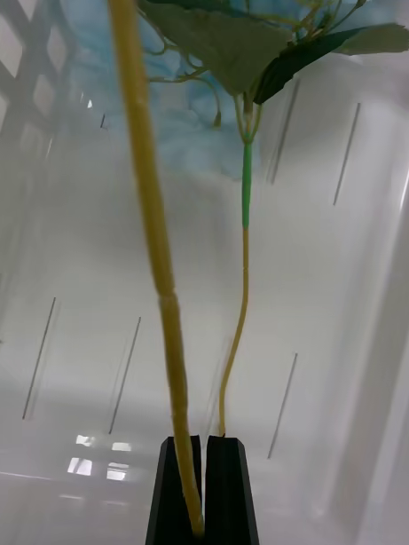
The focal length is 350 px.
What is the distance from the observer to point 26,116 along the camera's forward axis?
0.20m

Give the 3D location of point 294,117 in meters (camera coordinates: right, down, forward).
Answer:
(0.059, -0.102, 0.228)

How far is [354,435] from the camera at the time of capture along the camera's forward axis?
238mm

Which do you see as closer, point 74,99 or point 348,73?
point 74,99

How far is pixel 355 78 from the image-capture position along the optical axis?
234 millimetres

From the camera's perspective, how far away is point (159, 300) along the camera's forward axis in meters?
0.21

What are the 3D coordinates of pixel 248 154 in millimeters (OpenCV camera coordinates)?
(29, -77, 225)

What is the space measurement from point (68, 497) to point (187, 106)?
0.24 metres

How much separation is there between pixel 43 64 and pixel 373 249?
0.789ft

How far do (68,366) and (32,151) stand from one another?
12.9 cm

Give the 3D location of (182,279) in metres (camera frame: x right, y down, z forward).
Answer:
(-0.014, 0.004, 0.219)

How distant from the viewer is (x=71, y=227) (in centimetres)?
20.7

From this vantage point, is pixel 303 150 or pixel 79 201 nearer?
pixel 79 201

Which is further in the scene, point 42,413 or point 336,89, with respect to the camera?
point 336,89

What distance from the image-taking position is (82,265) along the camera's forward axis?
209mm

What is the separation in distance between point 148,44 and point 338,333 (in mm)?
222

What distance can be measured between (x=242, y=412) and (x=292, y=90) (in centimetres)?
21.4

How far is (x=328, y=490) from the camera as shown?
237 millimetres

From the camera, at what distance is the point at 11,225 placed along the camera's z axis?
7.91 inches

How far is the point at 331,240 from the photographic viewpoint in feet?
0.77

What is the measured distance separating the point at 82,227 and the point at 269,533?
0.22 metres
